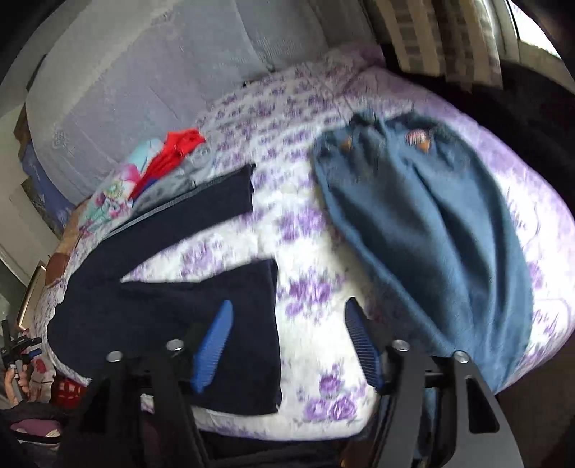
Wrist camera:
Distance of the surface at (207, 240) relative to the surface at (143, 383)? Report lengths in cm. around 28.4 cm
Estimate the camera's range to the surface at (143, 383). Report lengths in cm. around 5.4 cm
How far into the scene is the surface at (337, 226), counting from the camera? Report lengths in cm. around 22.3 cm
